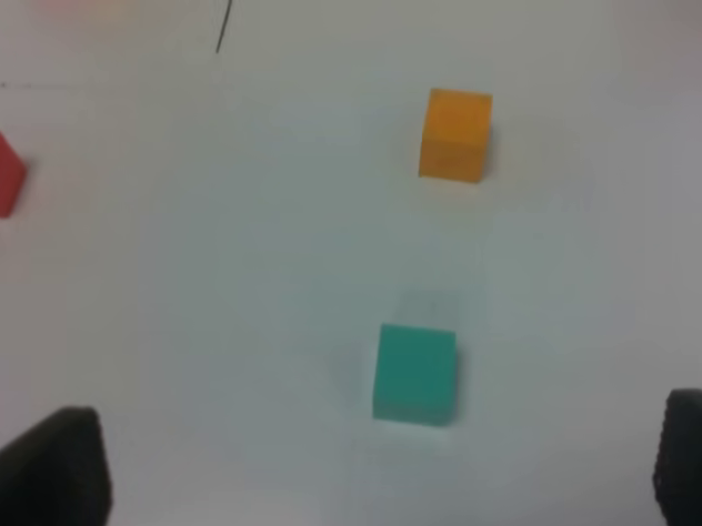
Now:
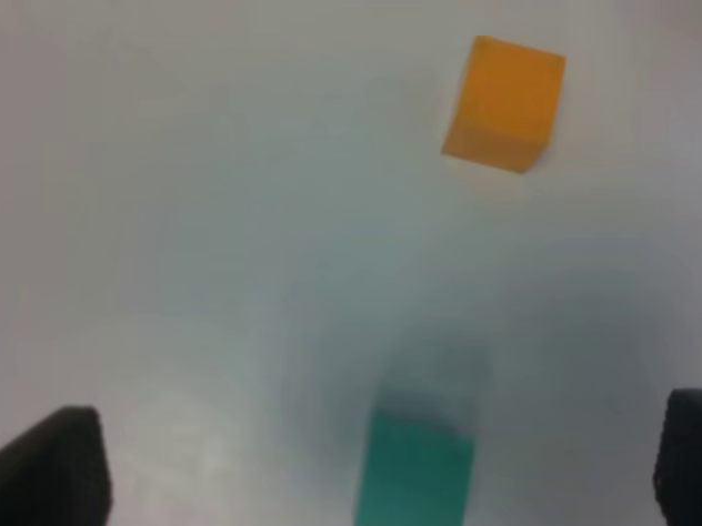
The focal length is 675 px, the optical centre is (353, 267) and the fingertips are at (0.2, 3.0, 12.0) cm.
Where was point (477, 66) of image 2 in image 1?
[433, 105]
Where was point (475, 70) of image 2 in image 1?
[432, 108]
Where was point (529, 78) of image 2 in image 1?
[468, 109]
